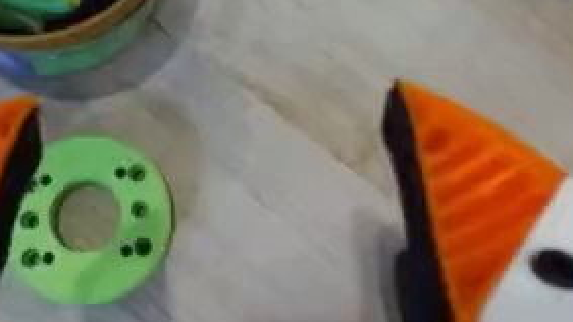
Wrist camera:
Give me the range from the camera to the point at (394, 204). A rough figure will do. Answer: Somewhere near 0.43 m.
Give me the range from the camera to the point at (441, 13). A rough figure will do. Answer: Somewhere near 0.46 m.
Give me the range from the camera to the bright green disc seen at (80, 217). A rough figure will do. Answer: Somewhere near 0.40 m.
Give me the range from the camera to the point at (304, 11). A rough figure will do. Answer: Somewhere near 0.44 m.
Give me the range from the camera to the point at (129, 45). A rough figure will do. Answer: Somewhere near 0.42 m.
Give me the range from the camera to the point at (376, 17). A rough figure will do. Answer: Somewhere near 0.45 m.
